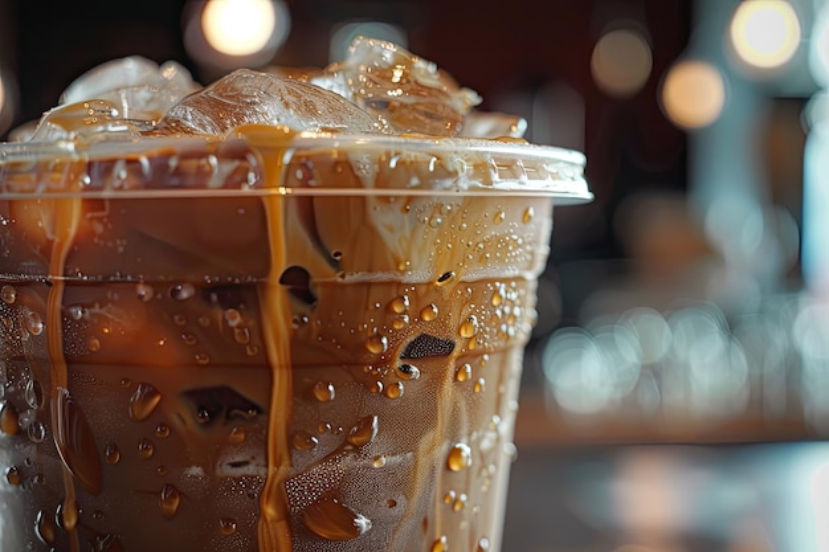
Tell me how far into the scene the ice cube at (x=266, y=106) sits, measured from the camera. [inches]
It's roughly 9.3 in from the lens.
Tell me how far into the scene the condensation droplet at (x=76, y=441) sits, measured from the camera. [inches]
It's roughly 9.2 in from the lens.
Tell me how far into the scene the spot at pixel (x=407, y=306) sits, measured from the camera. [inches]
It's roughly 9.2 in from the lens.
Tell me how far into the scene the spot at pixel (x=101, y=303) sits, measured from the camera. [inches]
It's roughly 9.1 in from the lens.
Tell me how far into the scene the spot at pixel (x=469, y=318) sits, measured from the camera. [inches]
It's roughly 9.3 in from the lens.
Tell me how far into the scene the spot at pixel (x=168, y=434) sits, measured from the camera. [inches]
It's roughly 9.1 in from the lens.
